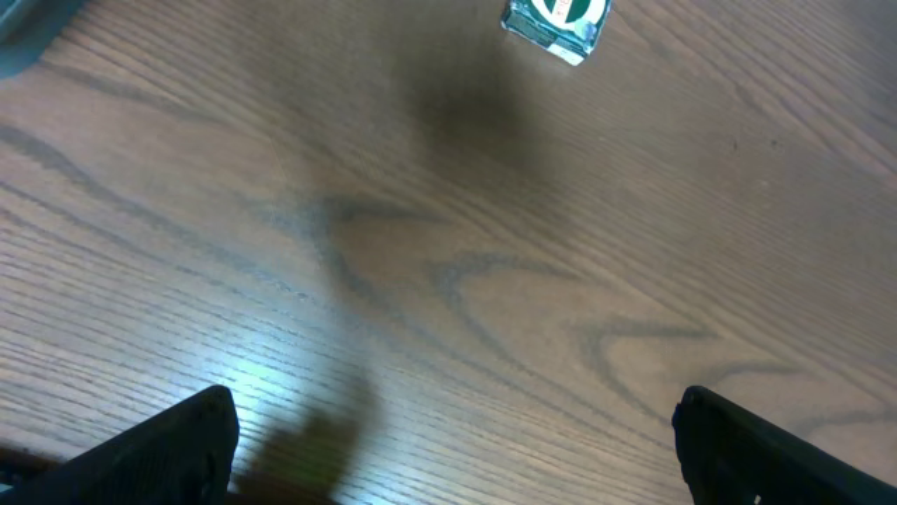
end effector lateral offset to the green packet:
Right 7 centimeters
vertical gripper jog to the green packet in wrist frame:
Up 8 centimeters
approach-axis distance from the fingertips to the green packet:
26 centimeters
